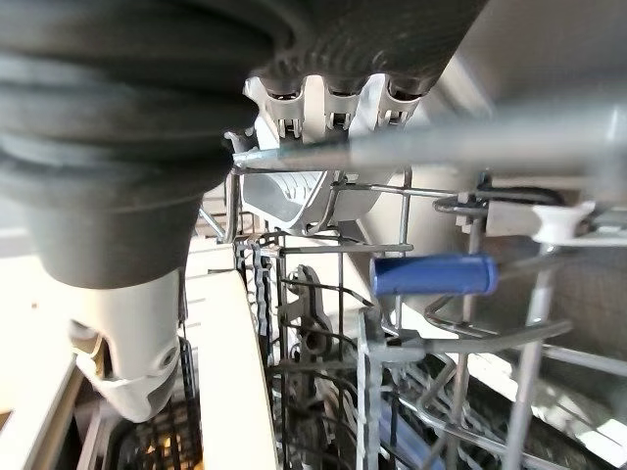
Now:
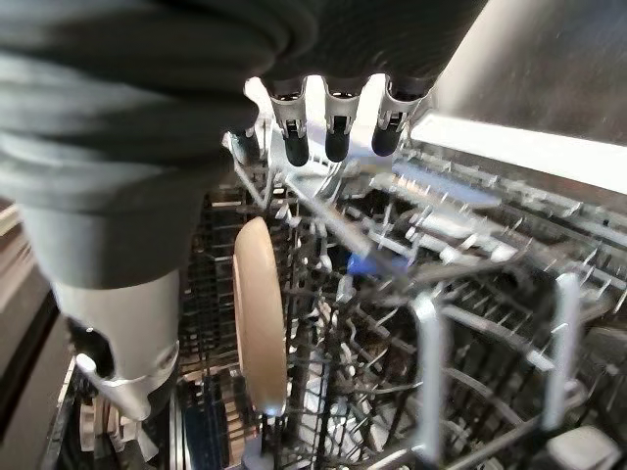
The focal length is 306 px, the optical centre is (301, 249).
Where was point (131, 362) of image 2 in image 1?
on the gripper
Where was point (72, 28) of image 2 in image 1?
on the gripper
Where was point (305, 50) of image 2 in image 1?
on the gripper
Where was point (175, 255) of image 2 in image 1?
on the gripper
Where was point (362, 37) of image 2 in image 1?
on the gripper
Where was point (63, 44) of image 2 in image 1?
on the gripper
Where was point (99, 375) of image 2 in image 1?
on the gripper
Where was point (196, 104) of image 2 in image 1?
on the gripper
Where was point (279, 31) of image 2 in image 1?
on the gripper
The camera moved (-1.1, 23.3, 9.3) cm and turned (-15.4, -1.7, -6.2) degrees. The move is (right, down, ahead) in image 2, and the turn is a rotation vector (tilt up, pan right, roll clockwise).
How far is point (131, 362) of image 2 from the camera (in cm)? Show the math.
Same point in image 1: it moves with the camera, so can't triangulate
Depth ≈ 7.5 cm
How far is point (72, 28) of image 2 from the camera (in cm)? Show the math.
Same point in image 1: it moves with the camera, so can't triangulate
Depth ≈ 4.1 cm
